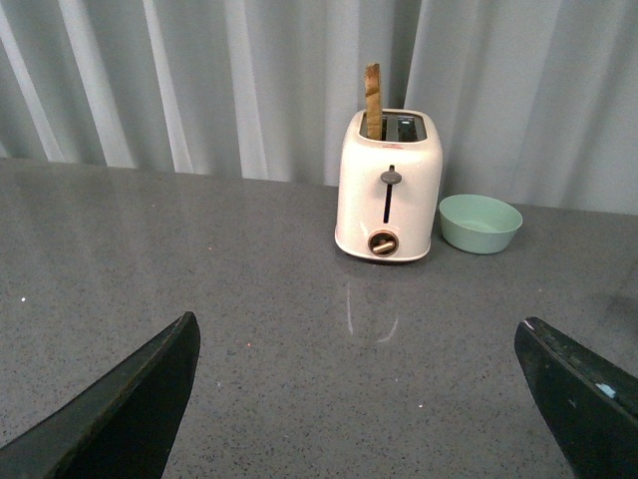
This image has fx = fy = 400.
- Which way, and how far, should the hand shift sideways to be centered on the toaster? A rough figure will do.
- right: 75 millimetres
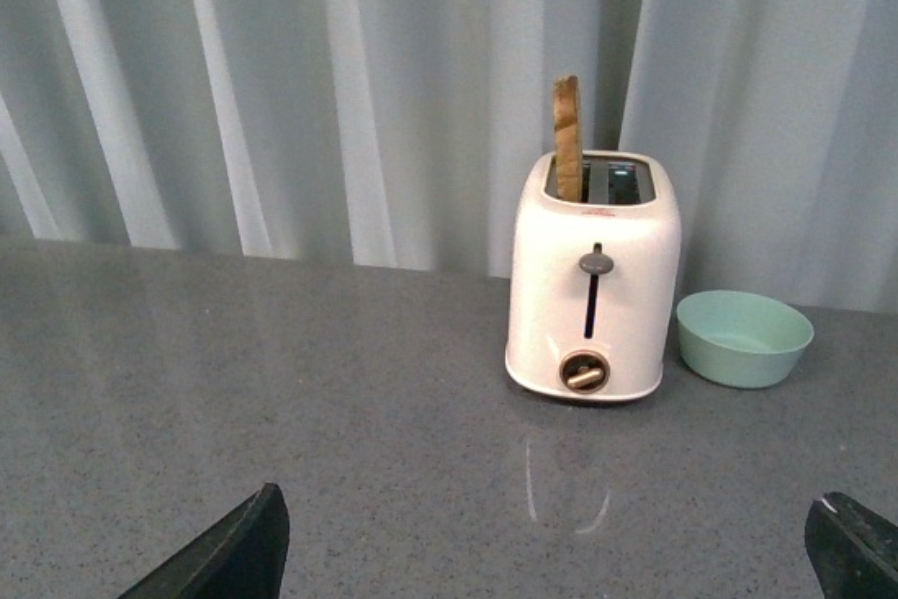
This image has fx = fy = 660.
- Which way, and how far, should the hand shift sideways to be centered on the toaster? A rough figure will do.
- right: 68 millimetres
